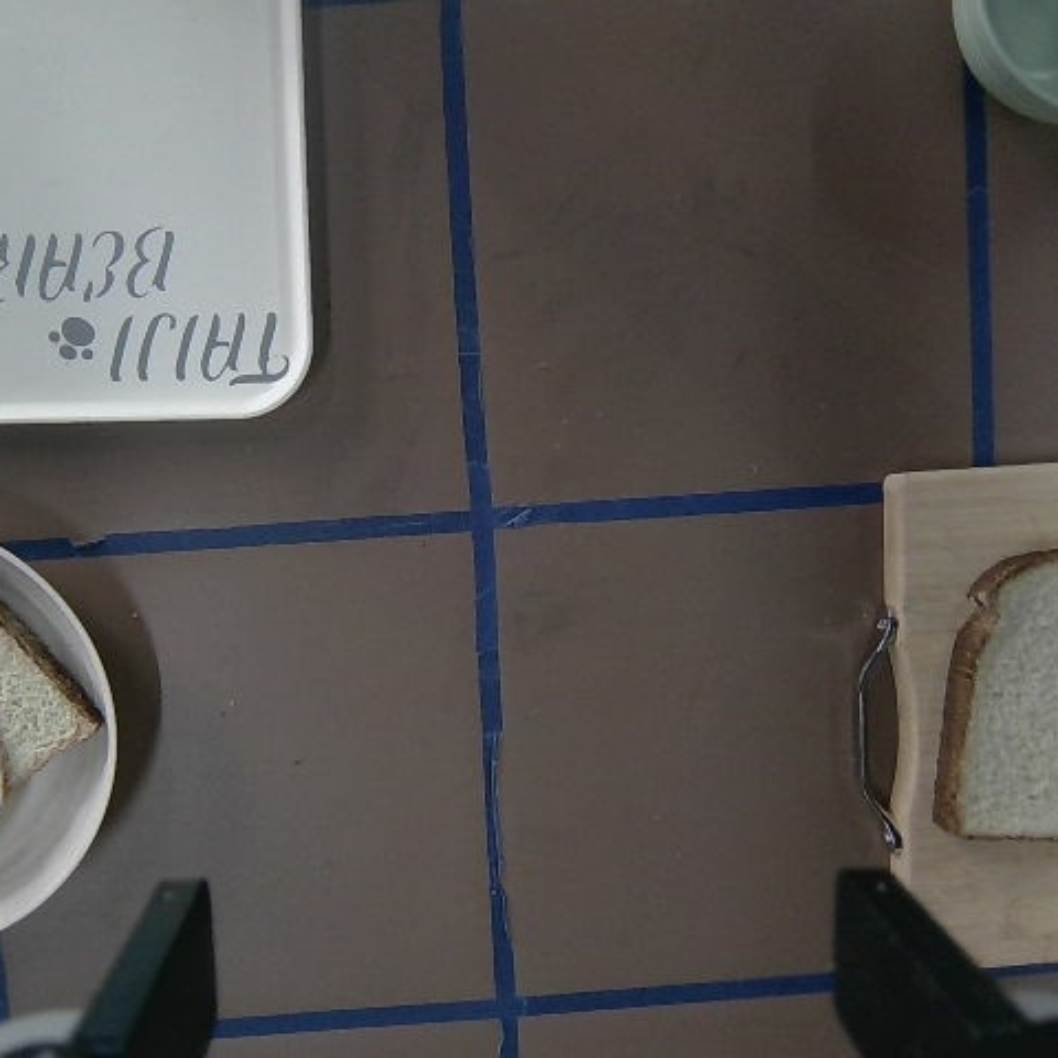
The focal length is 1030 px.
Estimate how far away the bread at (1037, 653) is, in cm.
47.5
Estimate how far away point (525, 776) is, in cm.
48.6
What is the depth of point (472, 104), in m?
0.46
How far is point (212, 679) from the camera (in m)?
0.48
